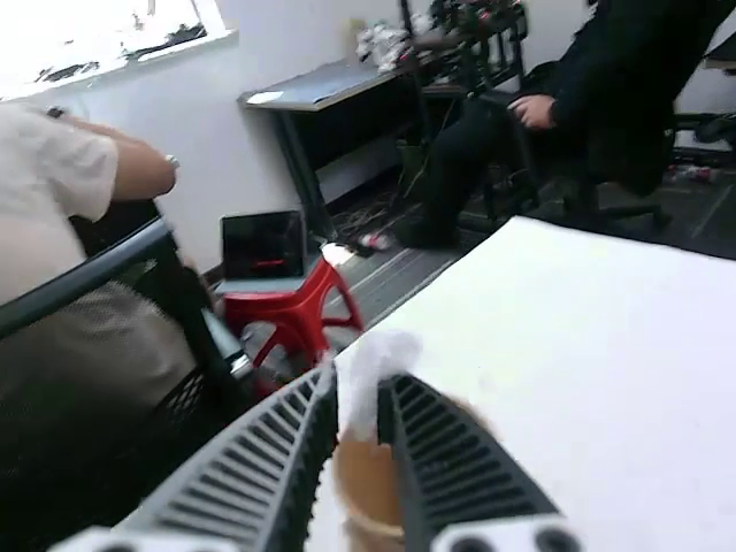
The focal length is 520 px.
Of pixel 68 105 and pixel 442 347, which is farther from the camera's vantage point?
pixel 68 105

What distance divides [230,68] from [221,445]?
2.173m

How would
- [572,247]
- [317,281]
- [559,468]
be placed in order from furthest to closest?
[317,281] → [572,247] → [559,468]

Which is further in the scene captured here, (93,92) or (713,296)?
(93,92)

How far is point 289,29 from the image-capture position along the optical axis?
7.075 feet

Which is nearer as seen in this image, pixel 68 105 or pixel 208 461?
pixel 208 461

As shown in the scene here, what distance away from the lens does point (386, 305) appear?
182.7 cm

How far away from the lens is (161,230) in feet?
1.860

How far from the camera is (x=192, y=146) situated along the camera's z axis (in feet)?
6.668

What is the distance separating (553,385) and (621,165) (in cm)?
117.1

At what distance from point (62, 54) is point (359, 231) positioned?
1.252 m

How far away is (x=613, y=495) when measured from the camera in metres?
0.405

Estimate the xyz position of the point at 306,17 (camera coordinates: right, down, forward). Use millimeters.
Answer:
(-219, -1059, 2191)

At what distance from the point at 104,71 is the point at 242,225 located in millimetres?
960

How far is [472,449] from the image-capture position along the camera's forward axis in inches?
3.77

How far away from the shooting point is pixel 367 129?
7.462ft

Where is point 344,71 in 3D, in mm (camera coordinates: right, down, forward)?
(-57, -796, 2090)

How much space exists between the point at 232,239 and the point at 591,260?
36.02 inches

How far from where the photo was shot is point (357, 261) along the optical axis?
2.072m

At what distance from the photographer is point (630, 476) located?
413 millimetres

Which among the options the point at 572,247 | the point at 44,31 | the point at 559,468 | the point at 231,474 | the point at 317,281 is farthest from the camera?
the point at 44,31

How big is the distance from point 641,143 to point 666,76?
0.630 ft

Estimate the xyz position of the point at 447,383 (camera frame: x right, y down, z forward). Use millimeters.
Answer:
(88, 112, 516)
